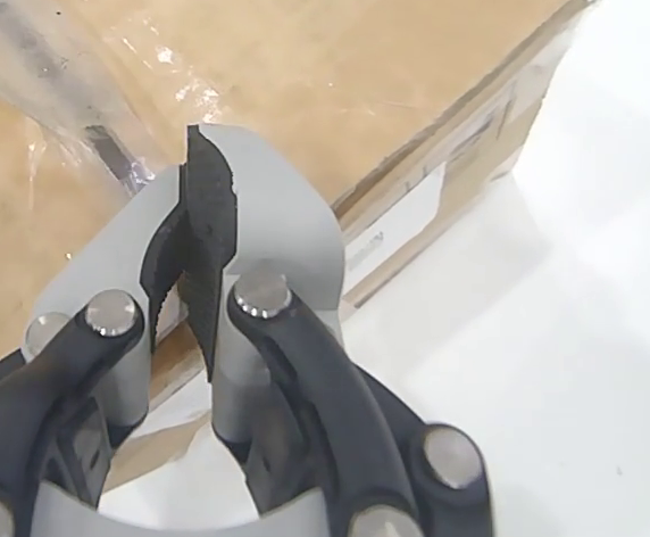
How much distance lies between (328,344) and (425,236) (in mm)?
170

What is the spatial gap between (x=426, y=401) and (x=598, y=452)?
7.3 cm

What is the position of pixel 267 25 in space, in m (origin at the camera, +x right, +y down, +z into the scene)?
(-0.016, -0.067, 0.147)

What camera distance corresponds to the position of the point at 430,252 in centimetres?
29.9

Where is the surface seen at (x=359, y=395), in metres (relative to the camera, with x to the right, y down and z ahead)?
(0.004, 0.017, 0.080)

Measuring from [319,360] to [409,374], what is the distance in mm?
218

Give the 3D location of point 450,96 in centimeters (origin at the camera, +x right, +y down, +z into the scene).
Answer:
(2.9, -4.1, 13.5)

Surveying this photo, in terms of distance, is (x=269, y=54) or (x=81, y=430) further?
(x=269, y=54)

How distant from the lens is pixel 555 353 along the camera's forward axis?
0.284 m

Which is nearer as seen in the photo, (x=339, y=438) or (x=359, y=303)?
(x=339, y=438)

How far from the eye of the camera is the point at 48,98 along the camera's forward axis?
0.159m

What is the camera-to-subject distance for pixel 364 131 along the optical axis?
137mm

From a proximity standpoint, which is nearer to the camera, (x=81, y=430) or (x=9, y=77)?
(x=81, y=430)

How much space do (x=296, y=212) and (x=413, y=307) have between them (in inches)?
8.03

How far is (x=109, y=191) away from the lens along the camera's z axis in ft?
0.489

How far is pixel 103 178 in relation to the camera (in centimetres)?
15.0

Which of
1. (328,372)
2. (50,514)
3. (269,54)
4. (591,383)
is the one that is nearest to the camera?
(50,514)

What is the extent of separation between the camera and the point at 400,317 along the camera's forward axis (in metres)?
0.298

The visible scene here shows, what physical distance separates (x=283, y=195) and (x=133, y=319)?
36 mm

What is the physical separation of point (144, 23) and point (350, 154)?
8.0 cm

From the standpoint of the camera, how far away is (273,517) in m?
0.067

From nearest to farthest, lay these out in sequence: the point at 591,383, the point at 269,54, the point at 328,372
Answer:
the point at 328,372, the point at 269,54, the point at 591,383

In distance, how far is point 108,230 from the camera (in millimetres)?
101
